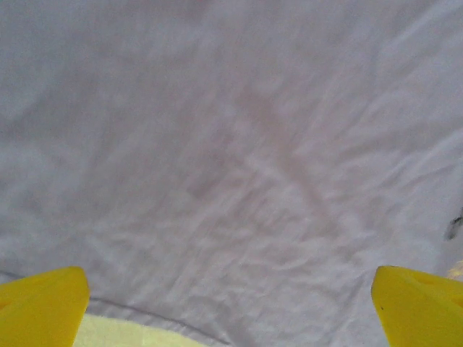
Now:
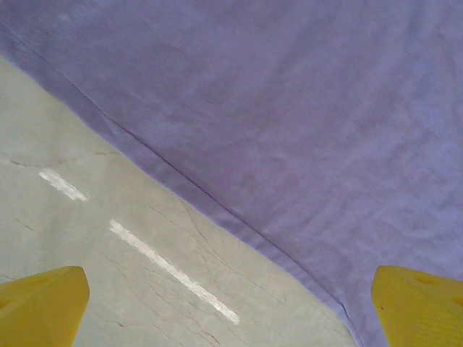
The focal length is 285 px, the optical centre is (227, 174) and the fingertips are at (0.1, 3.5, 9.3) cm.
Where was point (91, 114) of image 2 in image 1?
out of view
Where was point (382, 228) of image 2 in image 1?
[252, 270]
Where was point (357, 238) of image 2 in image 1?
[228, 285]
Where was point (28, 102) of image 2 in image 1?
out of view
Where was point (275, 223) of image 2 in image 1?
[139, 294]
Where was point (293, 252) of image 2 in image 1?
[167, 313]
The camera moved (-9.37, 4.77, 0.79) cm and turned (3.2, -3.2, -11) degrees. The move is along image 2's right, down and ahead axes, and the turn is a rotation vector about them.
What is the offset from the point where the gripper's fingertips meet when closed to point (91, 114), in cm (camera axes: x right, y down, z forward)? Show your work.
Match in image 1: out of view, so can't triangulate
Estimated depth ~ 14.6 cm
Right of the camera = (x - centre x) * depth / focal length = (91 - 227) * 14.6 / 285 = -7.0 cm
Down from the camera = (y - centre y) * depth / focal length = (114 - 174) * 14.6 / 285 = -3.1 cm
Offset = (right, down, depth) - fingertips = (-7.0, -3.1, 14.6) - (0.1, 3.5, 9.3) = (-7.1, -6.6, 5.3) cm
Would the fingertips close on that exact spot? no
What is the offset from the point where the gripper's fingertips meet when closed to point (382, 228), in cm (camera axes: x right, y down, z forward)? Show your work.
Match in image 1: (252, 270)
Lens distortion: small
Without the rotation = (252, 270) rotated by (-3.2, 3.2, 11) degrees = (248, 293)
Shift in x = 248 - 382 = -134 px
Pixels from centre = 248 - 227 = 21 px
Depth = (focal length * move right - pixels from centre * move ahead) / shift = (285 * (-9.37) - 21 * 0.79) / (-134) = (-2670.45 - 16.59) / (-134) = -2687.04 / (-134) = 20.1 cm
Right of the camera ~ 11.1 cm
Down from the camera ~ 3.9 cm
Offset = (right, down, depth) - fingertips = (11.1, 3.9, 20.1) - (0.1, 3.5, 9.3) = (11.0, 0.4, 10.8) cm
Would the fingertips close on that exact spot? no
